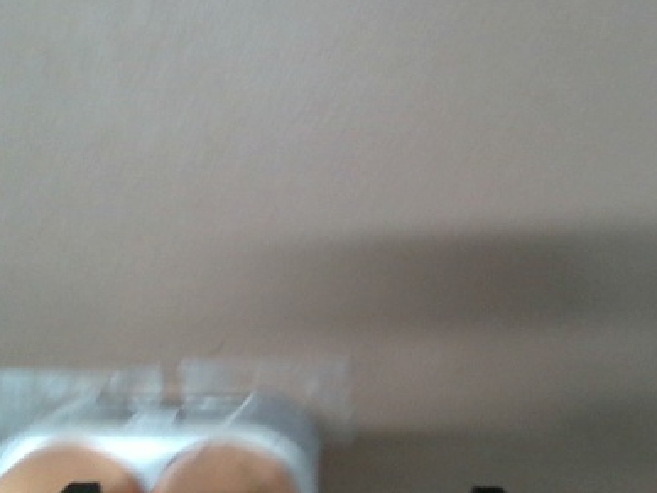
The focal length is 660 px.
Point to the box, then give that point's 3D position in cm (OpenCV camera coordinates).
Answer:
[298, 441], at (-0.9, 5.9, 19.5)

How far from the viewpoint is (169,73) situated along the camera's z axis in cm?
20.5

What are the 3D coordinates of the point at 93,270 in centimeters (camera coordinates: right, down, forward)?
(-7.7, 0.8, 21.5)

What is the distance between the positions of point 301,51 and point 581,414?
0.15 metres

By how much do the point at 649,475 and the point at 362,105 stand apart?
0.499 feet

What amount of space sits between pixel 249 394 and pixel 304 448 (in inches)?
1.20

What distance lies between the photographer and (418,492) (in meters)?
0.22

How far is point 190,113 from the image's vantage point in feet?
0.68

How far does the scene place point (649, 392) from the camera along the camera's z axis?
0.21m

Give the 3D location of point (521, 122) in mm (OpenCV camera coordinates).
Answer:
(58, -38, 199)

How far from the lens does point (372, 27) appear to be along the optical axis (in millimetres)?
199

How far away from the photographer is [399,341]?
0.21 meters

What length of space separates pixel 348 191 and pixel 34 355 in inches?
4.72

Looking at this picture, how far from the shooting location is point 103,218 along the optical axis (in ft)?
0.70

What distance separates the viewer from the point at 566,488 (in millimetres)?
213
